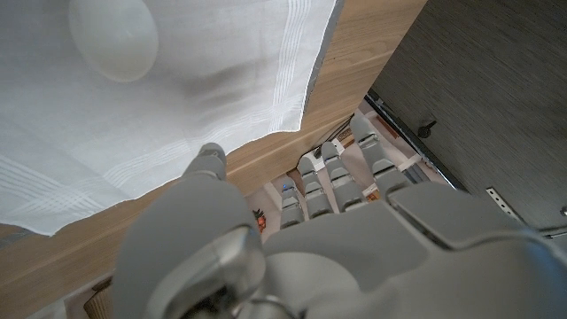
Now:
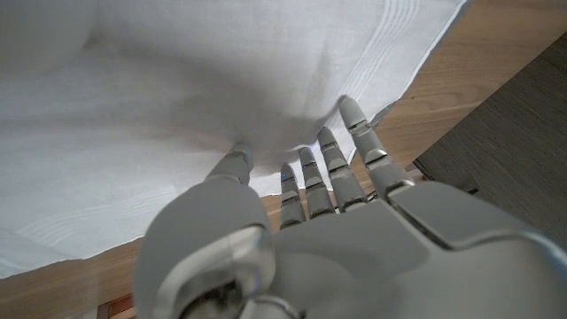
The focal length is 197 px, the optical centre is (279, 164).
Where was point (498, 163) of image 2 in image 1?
[450, 95]
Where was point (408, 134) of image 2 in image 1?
[342, 83]
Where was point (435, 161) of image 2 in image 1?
[398, 101]
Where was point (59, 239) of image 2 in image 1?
[124, 182]
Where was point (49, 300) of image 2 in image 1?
[111, 237]
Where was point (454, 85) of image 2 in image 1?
[363, 44]
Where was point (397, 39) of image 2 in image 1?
[306, 27]
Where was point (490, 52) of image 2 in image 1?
[378, 19]
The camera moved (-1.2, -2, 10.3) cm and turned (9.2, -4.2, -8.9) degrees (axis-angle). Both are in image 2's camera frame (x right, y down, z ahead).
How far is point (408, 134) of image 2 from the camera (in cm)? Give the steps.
In image 1: (342, 83)
Lens distortion: small, but non-square pixels can throw off triangulation
Depth by eye ~ 24.8 cm
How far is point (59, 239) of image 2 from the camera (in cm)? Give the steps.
In image 1: (124, 182)
Lens distortion: small, but non-square pixels can throw off triangulation
Depth by eye ~ 14.7 cm
